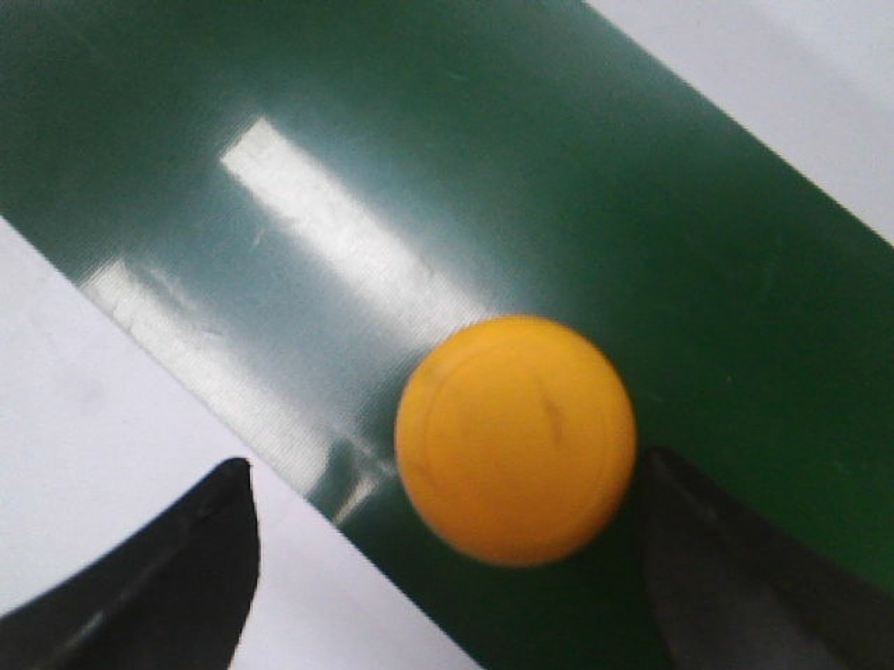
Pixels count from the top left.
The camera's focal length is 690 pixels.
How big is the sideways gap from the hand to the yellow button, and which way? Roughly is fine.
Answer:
right 0.01 m
